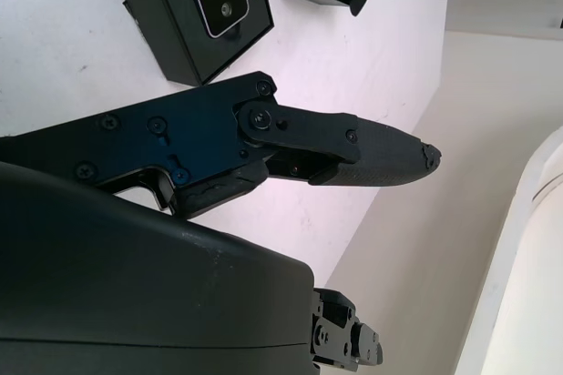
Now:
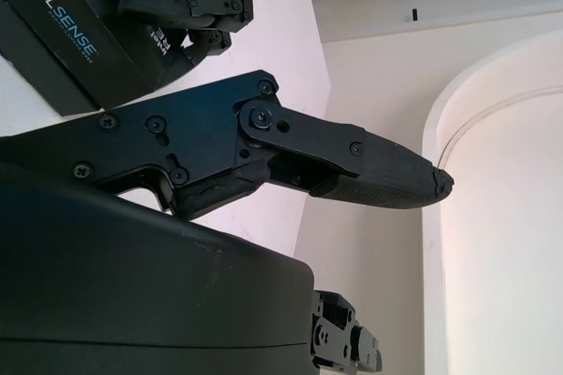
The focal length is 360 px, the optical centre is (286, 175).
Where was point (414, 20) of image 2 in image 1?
[562, 28]
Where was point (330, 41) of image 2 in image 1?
[454, 31]
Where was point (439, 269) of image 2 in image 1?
[493, 314]
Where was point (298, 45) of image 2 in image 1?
[419, 36]
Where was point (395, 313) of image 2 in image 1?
[430, 336]
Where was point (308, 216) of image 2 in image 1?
[372, 209]
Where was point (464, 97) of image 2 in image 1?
out of view
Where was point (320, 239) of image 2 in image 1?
[376, 236]
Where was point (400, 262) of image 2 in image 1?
[452, 288]
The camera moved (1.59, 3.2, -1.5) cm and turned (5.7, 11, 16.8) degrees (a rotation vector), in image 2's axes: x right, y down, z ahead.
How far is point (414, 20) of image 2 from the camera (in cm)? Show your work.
Match in image 1: (562, 28)
Lens distortion: small
With the camera's turn undone = (562, 28) rotated by (-5.7, -11, -16.8) degrees = (418, 27)
Parallax in y = 27 - 20 = 7 px, too small to triangulate
Estimated depth ~ 131.0 cm
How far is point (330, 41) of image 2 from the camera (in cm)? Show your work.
Match in image 1: (454, 31)
Lens distortion: small
With the camera's turn undone = (454, 31) rotated by (-5.7, -11, -16.8) degrees = (334, 49)
Parallax in y = 49 - 41 = 8 px, too small to triangulate
Estimated depth ~ 141.3 cm
